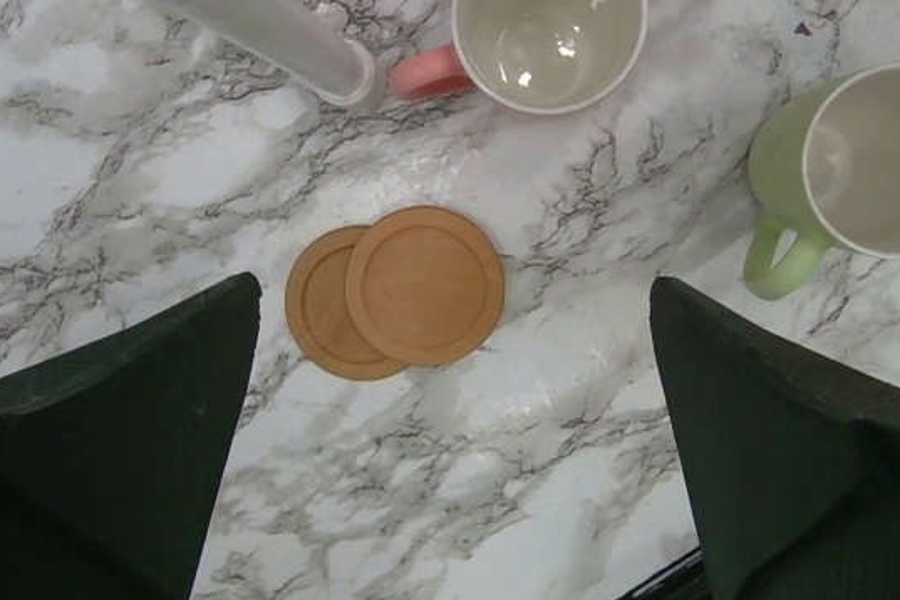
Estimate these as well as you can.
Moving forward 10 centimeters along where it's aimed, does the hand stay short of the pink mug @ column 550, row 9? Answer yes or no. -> yes
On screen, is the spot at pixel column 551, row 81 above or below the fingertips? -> In the picture, the spot at pixel column 551, row 81 is above the fingertips.
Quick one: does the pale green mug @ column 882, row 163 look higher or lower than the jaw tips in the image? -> The pale green mug @ column 882, row 163 is higher in the image.
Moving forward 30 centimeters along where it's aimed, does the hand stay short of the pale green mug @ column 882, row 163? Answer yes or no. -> no
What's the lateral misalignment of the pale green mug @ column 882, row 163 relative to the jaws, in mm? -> My estimate is 212 millimeters to the right.
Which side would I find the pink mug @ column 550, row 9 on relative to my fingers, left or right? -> Right.
